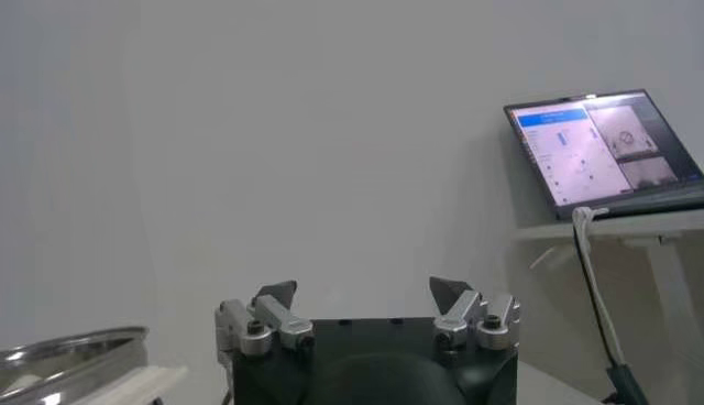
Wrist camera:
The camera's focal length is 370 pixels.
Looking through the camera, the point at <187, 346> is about 23.6 inches away.
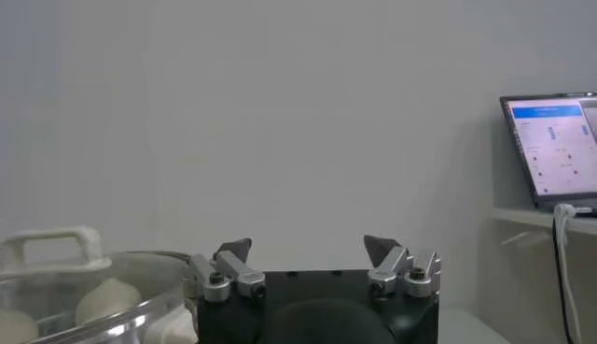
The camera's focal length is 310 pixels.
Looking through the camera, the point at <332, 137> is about 26.0 inches away.
